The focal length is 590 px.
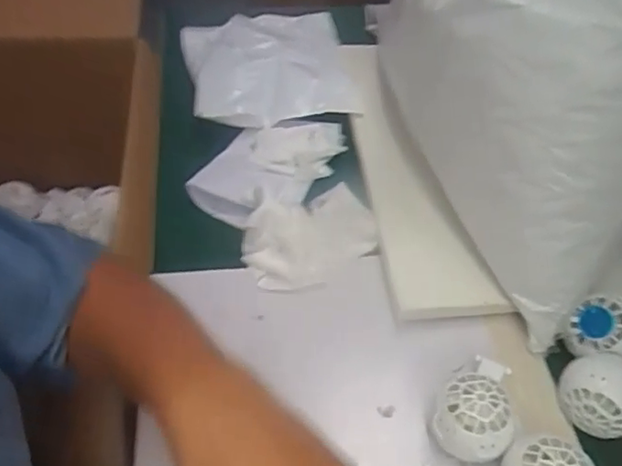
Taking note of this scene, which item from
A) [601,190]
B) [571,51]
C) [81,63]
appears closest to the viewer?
[571,51]

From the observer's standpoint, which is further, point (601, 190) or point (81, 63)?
point (81, 63)

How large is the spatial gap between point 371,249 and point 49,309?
0.295 metres

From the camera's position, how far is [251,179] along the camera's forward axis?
614mm

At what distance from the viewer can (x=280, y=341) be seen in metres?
0.515

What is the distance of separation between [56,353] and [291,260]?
0.740ft

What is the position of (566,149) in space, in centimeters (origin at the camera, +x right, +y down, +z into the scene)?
(19.1, -6.2, 43.5)

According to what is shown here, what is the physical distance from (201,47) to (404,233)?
34.8cm

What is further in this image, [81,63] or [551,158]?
[81,63]

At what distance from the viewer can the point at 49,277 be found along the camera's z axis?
384mm

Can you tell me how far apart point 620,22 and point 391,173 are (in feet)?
0.902

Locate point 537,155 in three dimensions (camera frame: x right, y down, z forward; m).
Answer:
(0.171, -0.059, 0.442)

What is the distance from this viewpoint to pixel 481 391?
421 millimetres

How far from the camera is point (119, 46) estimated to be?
30.48 inches

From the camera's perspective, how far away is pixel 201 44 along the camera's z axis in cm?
73.6

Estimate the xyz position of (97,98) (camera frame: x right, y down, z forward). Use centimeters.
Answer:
(-28.8, -18.2, 81.4)

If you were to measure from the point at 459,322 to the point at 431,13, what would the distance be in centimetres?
25.9

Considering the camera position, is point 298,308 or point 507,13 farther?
point 298,308

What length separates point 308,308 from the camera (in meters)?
0.533

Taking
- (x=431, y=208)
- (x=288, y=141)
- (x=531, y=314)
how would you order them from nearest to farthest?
(x=531, y=314) < (x=431, y=208) < (x=288, y=141)

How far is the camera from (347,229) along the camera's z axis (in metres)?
0.580

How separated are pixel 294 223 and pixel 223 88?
0.219m

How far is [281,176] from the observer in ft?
2.008
